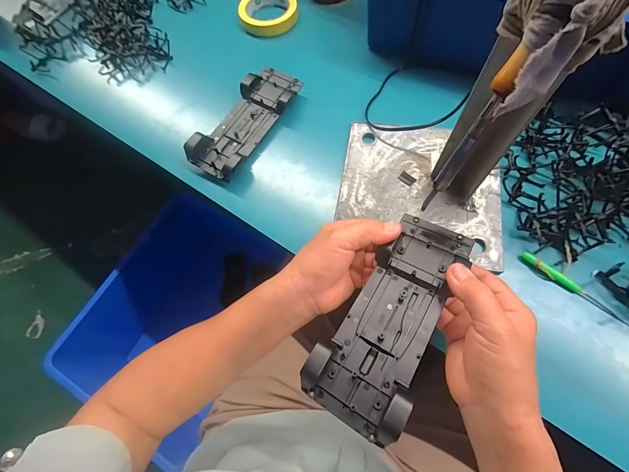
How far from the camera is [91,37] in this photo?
0.542 metres

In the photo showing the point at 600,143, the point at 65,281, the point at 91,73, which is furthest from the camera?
the point at 65,281

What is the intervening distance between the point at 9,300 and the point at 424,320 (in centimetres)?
159.1

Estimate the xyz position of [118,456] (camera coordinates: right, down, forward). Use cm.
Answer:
(-15.8, 17.8, 24.3)

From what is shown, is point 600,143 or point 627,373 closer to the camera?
point 627,373

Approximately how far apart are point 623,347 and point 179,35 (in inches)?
29.58

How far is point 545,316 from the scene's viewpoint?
0.318 metres

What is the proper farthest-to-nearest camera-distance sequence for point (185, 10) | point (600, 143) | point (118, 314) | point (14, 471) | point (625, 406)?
point (118, 314), point (185, 10), point (600, 143), point (625, 406), point (14, 471)

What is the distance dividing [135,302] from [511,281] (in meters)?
0.937

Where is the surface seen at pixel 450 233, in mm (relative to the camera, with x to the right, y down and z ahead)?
(133, -3, 292)

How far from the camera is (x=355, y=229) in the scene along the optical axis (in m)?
0.271

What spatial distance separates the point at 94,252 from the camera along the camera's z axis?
4.118ft

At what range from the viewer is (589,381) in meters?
0.295

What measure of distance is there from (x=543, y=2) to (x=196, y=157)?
1.236 ft

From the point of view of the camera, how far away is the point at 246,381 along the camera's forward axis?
501 mm

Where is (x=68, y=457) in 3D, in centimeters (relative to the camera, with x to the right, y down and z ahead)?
(-19.0, 17.2, 23.5)

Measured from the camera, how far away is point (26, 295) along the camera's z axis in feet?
3.964

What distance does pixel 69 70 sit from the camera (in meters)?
0.521

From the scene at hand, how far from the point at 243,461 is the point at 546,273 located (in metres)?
0.404

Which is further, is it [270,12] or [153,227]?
[153,227]

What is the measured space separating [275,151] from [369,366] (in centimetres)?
30.9

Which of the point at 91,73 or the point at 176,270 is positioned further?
the point at 176,270

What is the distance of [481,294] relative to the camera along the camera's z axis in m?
0.230
